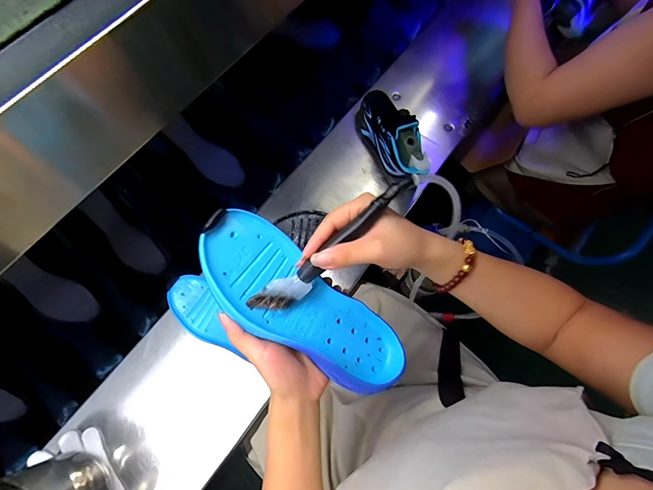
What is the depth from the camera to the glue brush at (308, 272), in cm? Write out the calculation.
Edge pixels: (252, 308), (414, 179)
True size parallel to the image plane ≈ 18.3 cm
Size in pixels = √((414 − 252)² + (308 − 179)²) = 207 px
Focal length ≈ 320 px
Distance from the camera = focal length × true size / size in pixels = 320 × 18.3 / 207 = 28.3 cm
